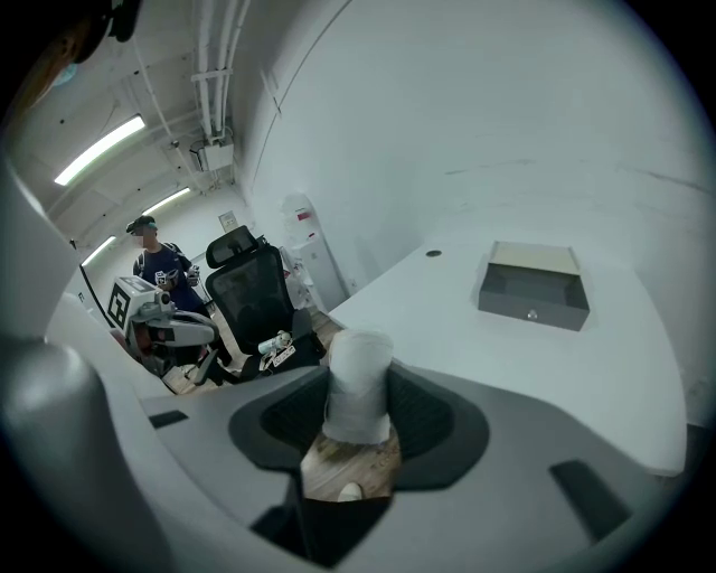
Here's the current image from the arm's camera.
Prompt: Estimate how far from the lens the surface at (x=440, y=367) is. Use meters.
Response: 0.272 m

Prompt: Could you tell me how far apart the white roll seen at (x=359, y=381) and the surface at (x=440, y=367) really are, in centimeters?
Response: 24.8 cm

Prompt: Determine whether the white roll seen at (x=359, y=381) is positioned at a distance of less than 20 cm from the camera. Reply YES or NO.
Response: YES

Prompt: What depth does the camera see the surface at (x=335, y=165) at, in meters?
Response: 0.996 m

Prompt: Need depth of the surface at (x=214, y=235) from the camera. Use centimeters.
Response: 387.0 cm

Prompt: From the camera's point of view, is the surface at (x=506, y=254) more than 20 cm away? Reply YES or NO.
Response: YES

